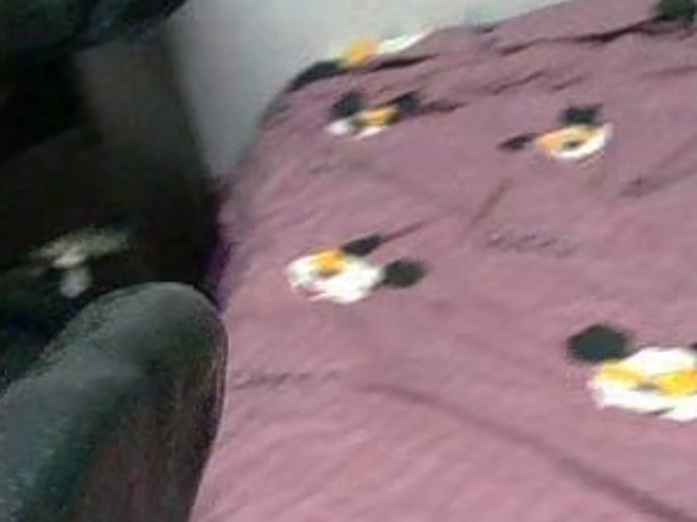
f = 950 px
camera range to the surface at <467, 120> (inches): 45.5
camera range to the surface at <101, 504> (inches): 2.8
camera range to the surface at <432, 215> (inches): 38.0
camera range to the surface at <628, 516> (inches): 21.9
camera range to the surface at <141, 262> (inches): 45.1
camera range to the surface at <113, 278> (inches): 45.5
